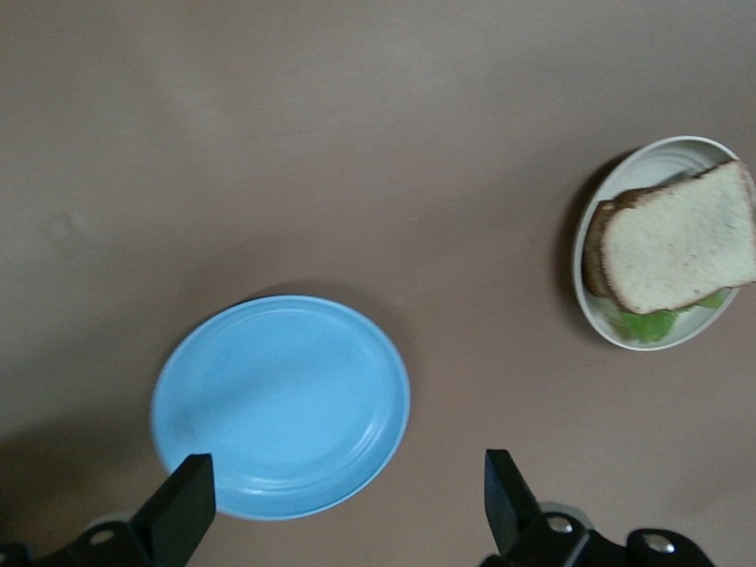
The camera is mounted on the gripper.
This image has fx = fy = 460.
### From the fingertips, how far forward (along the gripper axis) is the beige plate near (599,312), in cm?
27.1 centimeters.

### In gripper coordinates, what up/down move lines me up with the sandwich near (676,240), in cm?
Up: 8.3 centimeters.

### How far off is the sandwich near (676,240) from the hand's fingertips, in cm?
36.2 centimeters.

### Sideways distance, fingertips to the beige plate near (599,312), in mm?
Right: 216 millimeters.

